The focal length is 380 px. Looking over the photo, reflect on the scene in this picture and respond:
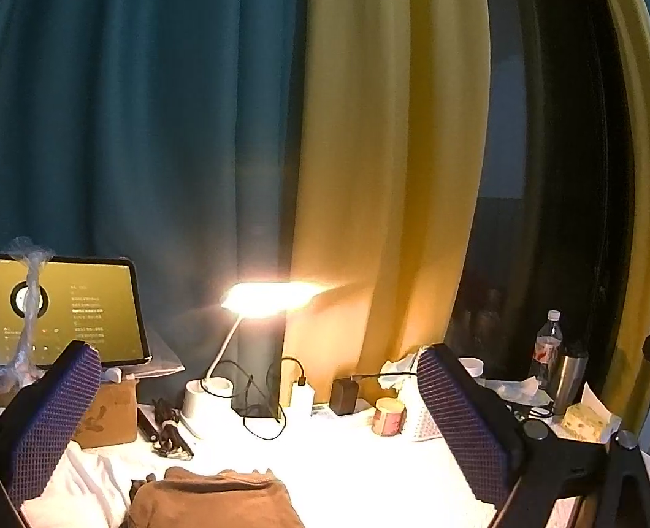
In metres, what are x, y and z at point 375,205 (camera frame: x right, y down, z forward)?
(0.084, -0.094, 0.602)

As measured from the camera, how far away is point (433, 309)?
27.03 inches

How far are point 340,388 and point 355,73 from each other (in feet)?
1.832

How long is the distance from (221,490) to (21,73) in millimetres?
722

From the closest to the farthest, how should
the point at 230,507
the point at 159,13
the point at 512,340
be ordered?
the point at 230,507
the point at 159,13
the point at 512,340

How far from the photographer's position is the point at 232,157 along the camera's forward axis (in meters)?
0.515

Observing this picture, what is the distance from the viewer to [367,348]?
0.719 m

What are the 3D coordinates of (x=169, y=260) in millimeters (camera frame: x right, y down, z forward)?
(-245, -4, 557)

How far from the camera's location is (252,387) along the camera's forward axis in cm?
68.1

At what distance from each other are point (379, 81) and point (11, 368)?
2.193 feet

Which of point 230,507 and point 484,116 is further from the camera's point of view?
point 484,116

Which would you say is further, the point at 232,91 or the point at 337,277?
the point at 337,277

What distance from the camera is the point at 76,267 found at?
46.5 centimetres

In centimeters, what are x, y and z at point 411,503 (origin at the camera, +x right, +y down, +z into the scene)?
(14.5, 35.9, 47.1)

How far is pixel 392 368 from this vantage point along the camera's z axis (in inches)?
28.67

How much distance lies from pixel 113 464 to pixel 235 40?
615 mm

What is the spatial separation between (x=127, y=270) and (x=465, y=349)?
3.198 ft

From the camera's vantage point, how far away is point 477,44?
55.1 cm

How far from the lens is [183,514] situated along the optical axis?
0.357 metres

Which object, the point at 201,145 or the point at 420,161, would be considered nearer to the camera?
the point at 201,145

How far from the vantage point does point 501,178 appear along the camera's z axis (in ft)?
3.503

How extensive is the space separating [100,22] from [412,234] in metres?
0.655

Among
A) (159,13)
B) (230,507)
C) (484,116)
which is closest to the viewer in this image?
(230,507)
